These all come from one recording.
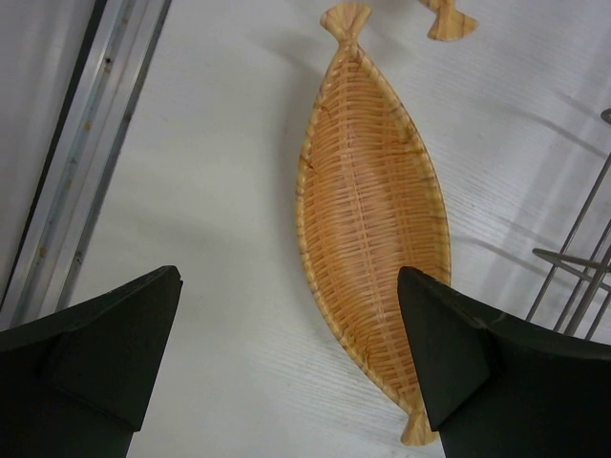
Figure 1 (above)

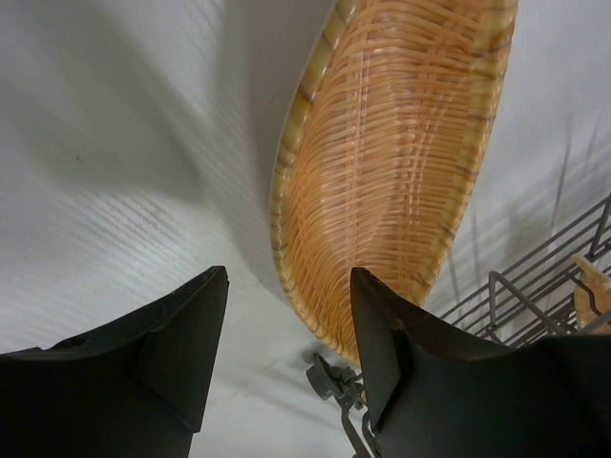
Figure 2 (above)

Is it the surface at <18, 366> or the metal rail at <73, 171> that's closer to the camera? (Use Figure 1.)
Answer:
the surface at <18, 366>
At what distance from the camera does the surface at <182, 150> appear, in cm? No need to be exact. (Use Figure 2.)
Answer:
roughly 14 cm
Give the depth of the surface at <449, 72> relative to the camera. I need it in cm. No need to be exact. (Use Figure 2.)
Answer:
roughly 15 cm
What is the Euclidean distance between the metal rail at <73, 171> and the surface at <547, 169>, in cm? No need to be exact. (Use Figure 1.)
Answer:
roughly 38 cm
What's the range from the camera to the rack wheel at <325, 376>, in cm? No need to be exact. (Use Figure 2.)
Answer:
roughly 28 cm
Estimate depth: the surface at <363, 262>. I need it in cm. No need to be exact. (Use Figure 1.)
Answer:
roughly 28 cm
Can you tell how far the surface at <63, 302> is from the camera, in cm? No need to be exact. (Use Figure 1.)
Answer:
roughly 29 cm
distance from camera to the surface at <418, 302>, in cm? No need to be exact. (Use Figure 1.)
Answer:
roughly 12 cm
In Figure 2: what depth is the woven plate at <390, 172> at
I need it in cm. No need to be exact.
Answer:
roughly 18 cm
